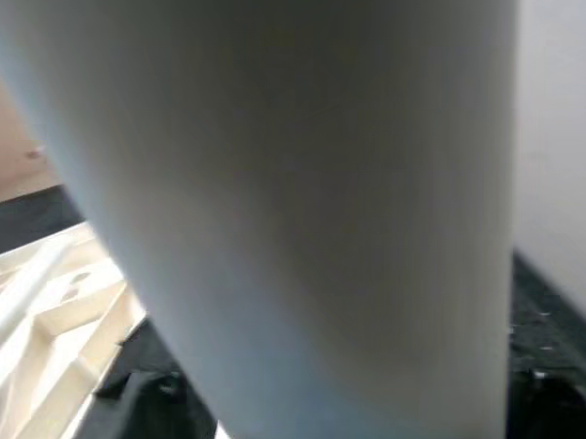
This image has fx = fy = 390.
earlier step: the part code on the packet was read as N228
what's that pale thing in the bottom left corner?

a cream frame with ribs

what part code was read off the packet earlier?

N228

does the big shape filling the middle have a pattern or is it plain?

it looks plain, with no pattern on it.

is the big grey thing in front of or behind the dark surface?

front

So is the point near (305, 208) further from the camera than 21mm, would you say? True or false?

True

